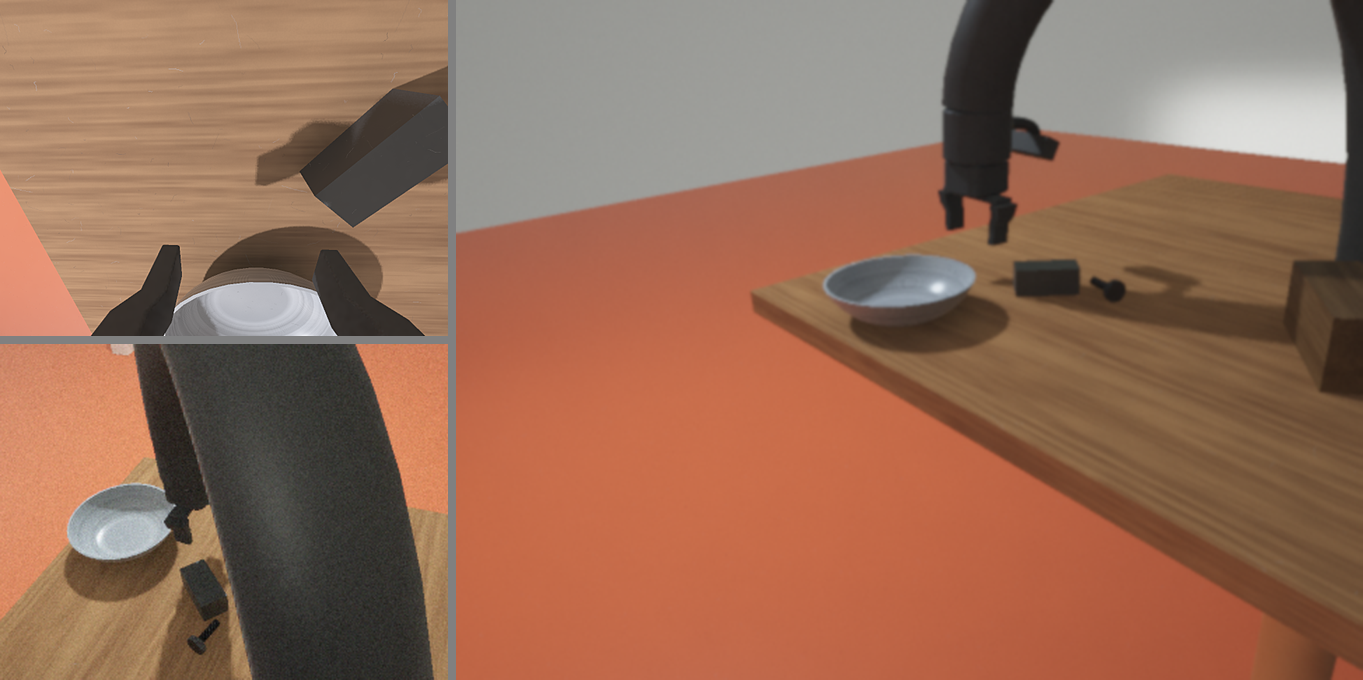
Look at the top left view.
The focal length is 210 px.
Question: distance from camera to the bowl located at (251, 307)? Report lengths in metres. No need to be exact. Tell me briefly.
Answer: Looking through the camera, the bowl located at (251, 307) is about 0.20 m away.

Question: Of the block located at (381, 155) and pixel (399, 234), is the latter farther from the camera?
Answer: Yep

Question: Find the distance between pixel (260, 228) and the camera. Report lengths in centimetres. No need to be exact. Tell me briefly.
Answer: Pixel (260, 228) lies at roughly 17 cm from the camera.

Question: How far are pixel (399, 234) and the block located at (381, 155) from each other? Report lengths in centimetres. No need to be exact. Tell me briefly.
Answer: Pixel (399, 234) and the block located at (381, 155) are 10 cm apart.

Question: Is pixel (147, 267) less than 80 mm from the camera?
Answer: Nope

